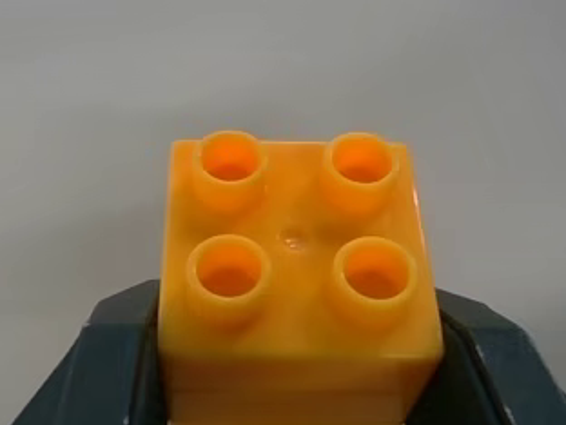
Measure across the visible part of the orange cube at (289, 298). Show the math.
Actual span ≈ 3.1 cm
Edge pixels: (160, 298), (434, 298)
Apparent span = 434 - 160 = 274 px
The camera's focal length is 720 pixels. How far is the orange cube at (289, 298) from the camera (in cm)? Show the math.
Depth = focal length * actual span / apparent span = 720 * 3.1 / 274 = 8.1 cm
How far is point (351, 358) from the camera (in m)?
0.078
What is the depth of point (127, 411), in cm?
6.7
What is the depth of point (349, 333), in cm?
7.9
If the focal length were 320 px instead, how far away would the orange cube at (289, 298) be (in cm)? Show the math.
Depth = focal length * actual span / apparent span = 320 * 3.1 / 274 = 3.6 cm
